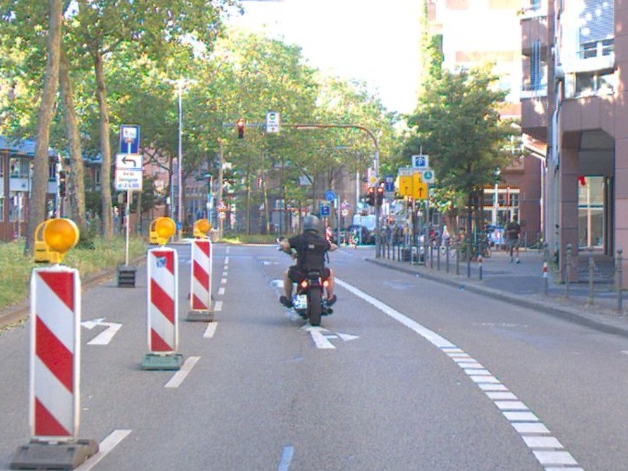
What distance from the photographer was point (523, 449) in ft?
34.1

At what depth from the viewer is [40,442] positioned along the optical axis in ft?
34.7

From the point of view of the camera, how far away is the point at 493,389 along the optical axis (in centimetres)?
1422

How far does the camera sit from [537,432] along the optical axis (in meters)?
11.2

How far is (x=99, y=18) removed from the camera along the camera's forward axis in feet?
167

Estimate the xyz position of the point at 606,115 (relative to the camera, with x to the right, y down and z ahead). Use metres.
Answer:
(6.35, -2.48, 32.27)

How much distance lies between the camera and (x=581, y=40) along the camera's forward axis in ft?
109

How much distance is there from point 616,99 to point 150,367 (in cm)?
1868

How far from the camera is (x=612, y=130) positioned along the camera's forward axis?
32.1 meters

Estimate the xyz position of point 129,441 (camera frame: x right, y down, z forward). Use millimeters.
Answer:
(-1303, 1395, 10737)

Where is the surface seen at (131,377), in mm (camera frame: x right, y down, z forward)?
(-1809, 1351, 15060)

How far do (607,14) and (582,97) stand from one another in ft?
6.07

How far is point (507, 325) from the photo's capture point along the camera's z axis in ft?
79.0

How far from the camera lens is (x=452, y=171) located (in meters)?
60.4
